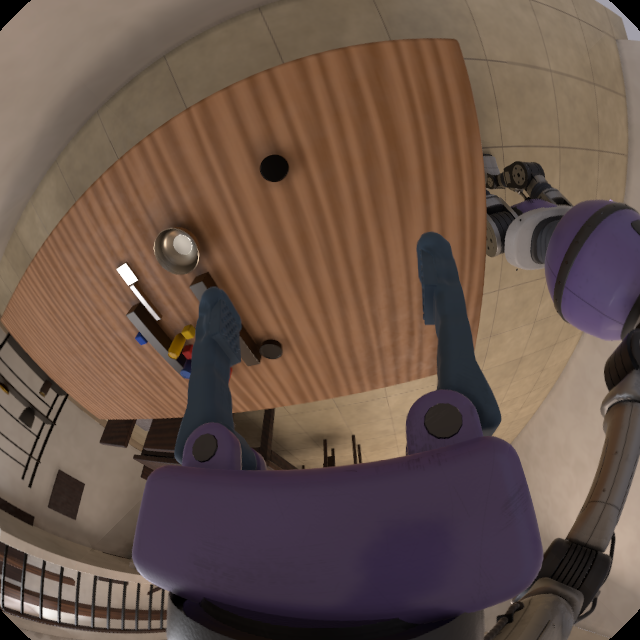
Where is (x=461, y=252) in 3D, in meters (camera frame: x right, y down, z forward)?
(0.383, -0.183, 0.616)

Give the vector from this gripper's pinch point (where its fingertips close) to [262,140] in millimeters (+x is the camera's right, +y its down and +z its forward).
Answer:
(-120, -352, 308)

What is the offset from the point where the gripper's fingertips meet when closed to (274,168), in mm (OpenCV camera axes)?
(-92, -283, 321)

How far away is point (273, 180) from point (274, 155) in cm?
5.4

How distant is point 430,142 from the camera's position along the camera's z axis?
1.435ft

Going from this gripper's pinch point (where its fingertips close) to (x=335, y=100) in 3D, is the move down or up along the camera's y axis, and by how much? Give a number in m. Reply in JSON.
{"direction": "up", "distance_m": 0.417}

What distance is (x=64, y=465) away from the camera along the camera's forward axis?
205.3cm

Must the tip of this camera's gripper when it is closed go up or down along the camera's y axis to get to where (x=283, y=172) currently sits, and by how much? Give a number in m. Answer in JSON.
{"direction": "up", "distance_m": 0.275}

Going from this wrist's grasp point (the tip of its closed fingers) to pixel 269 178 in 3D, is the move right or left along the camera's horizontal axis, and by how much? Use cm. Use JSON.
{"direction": "left", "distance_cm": 10.3}

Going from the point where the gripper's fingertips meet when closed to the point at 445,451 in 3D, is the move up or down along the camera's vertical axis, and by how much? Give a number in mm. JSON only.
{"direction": "down", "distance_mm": 45}

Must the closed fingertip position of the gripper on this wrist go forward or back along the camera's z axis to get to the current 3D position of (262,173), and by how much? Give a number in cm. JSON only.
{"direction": "forward", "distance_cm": 32.6}

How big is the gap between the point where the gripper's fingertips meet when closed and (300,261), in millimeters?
523

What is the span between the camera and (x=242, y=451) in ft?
0.22

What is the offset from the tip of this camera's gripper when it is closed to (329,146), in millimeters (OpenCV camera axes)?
(19, -338, 322)

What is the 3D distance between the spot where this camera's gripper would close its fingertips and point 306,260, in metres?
0.52

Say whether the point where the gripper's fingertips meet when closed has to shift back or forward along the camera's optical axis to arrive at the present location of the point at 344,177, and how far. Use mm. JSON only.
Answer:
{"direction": "forward", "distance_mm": 368}

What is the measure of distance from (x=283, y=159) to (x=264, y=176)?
5.3 cm

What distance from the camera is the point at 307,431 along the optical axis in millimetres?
2855

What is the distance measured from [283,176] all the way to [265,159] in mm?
52

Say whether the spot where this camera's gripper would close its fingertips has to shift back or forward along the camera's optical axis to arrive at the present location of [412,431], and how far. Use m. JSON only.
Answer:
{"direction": "back", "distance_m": 0.081}
